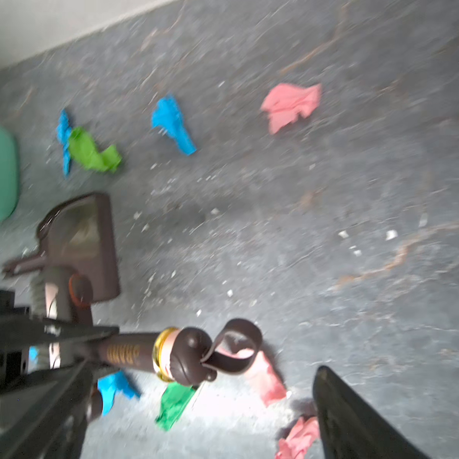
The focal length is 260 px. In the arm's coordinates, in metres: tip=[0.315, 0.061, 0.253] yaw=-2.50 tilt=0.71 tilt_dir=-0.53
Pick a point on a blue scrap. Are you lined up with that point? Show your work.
Blue scrap: pixel (166, 115)
Spot straight below the gripper: (227, 345)
Error right in the image ≈ -0.122 m
Error up in the image ≈ 0.255 m
Image right, in the arm's axes = (cos(yaw), sin(yaw)) = (cos(-2.50), sin(-2.50)) = (-0.801, -0.598)
Image up, in the arm's axes = (-sin(yaw), cos(yaw)) = (0.598, -0.801)
Move = error right × image right + error up × image up = -0.122 × (-0.801, -0.598) + 0.255 × (0.598, -0.801) = (0.250, -0.131) m
Target = tip + move = (0.315, 0.061) + (0.250, -0.131) = (0.565, -0.070) m
Distance to move = √(0.250² + (-0.131)²) = 0.282 m
Lined up (within 0.02 m)? 0.282 ≥ 0.02, so no
